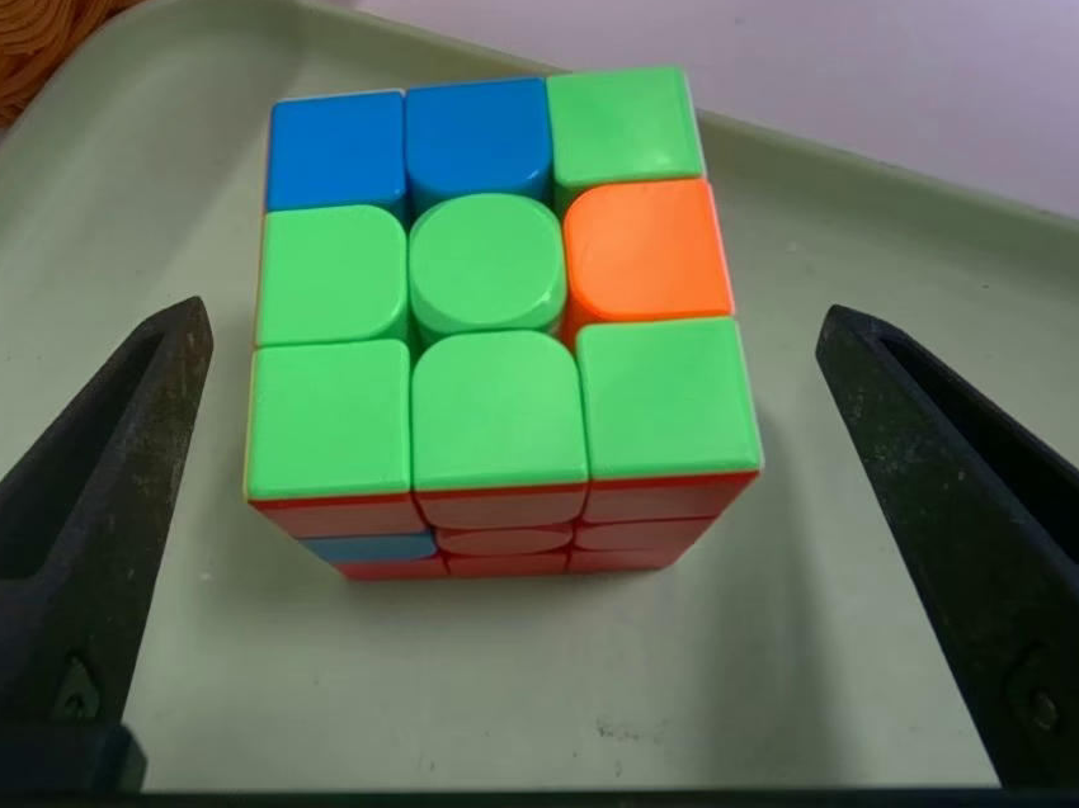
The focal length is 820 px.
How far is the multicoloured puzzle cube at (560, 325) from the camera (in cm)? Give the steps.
Actual size ≈ 5.4 cm
Opposite edges: (256, 348), (733, 312)
Size in the image = √((733 - 256)² + (348 - 312)²) = 478 px
Distance from the camera = focal length × actual size / size in the image = 820 × 5.4 / 478 = 9.3 cm
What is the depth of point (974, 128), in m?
0.17
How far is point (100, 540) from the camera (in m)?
0.08
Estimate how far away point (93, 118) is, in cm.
18.4
